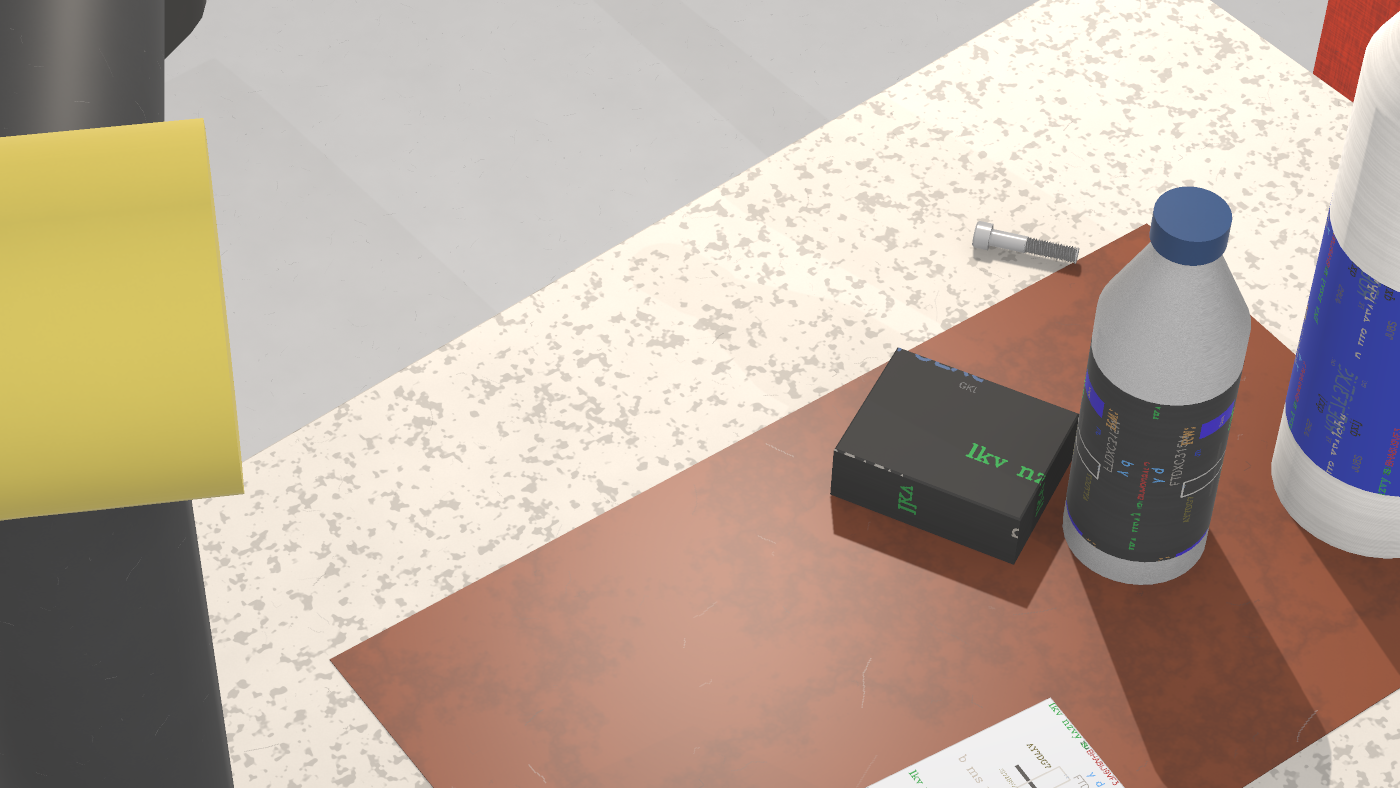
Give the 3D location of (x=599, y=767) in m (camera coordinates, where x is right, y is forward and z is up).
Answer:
(-0.040, 1.334, -0.148)

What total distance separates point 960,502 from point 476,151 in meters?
1.14

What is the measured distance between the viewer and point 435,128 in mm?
2498

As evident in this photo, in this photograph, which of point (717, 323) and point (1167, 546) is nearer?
point (1167, 546)

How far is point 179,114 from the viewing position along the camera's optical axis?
2.50m

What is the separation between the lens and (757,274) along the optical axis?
59.79 inches

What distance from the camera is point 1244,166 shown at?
1.57 m

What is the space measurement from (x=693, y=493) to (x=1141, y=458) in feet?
0.65

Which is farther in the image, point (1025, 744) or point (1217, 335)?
point (1217, 335)

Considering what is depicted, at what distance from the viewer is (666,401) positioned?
1.47 metres

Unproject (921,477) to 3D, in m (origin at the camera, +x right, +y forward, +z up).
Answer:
(0.092, 1.399, -0.035)

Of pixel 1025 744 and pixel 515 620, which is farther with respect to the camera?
pixel 515 620

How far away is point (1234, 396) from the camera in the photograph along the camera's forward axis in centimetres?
133.8

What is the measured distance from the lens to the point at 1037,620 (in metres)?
1.39

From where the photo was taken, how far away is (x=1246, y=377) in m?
1.48

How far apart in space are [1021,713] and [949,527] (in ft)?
0.70

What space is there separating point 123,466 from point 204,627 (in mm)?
139
